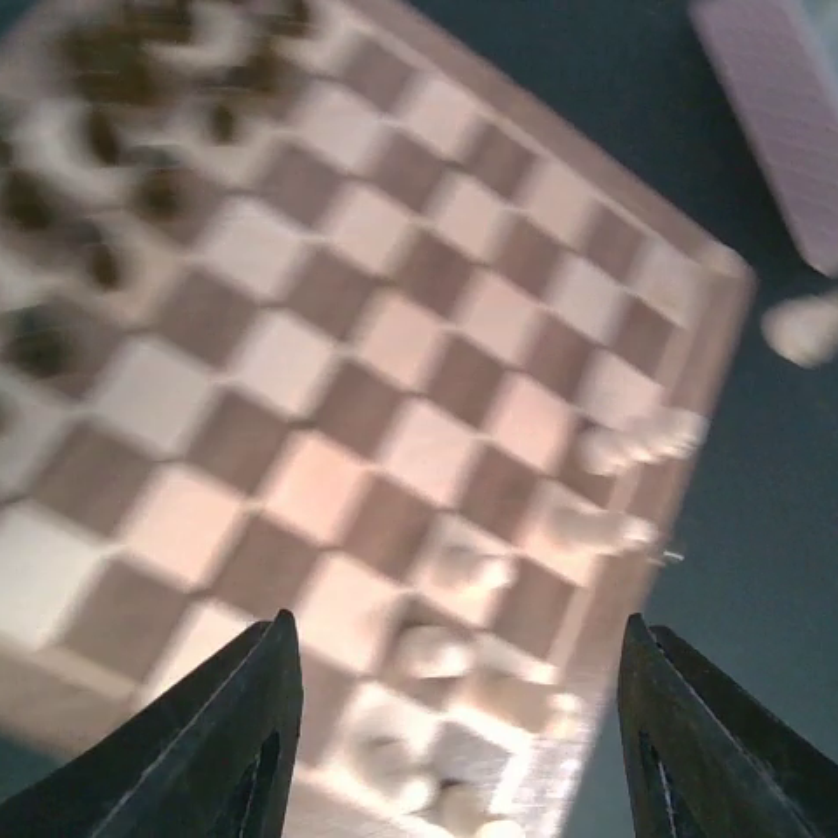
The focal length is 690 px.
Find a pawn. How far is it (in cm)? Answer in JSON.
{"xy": [430, 653], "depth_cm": 21.1}
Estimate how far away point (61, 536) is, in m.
0.195
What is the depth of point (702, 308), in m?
0.305
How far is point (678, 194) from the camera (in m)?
0.349
